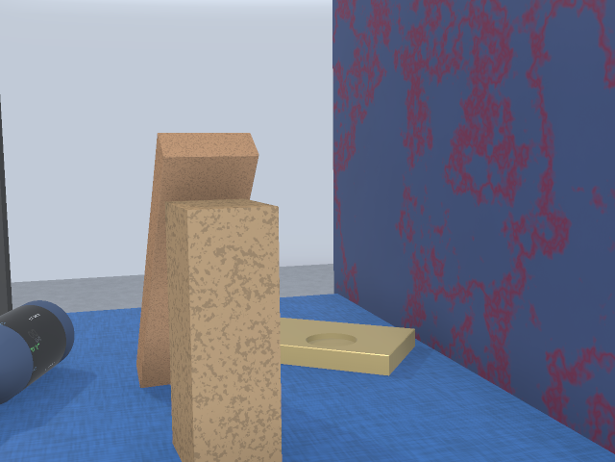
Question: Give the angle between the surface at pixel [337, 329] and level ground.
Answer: approximately 2°

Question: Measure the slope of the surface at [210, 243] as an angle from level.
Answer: approximately 90°

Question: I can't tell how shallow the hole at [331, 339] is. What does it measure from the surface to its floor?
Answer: approximately 0.4 cm

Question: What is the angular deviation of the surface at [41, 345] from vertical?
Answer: approximately 16°

